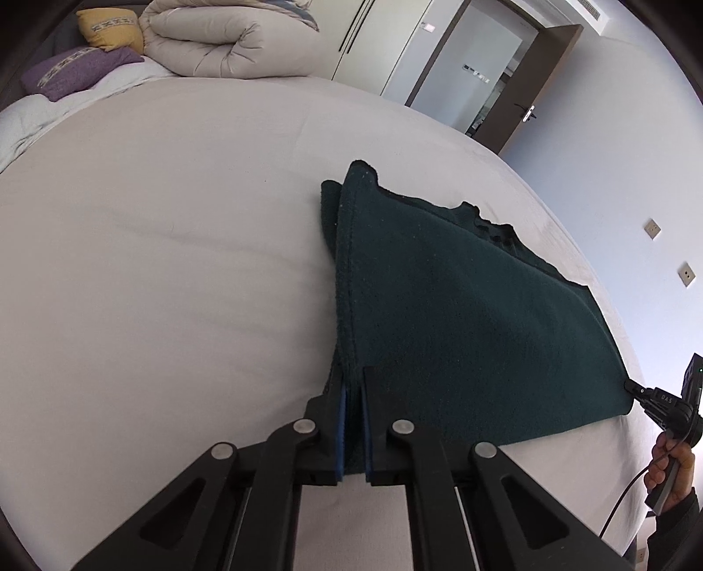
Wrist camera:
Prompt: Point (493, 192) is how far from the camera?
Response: 55.3 cm, roughly.

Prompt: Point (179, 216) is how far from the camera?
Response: 17.4 cm, roughly.

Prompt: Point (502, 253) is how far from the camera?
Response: 27.2 cm, roughly.

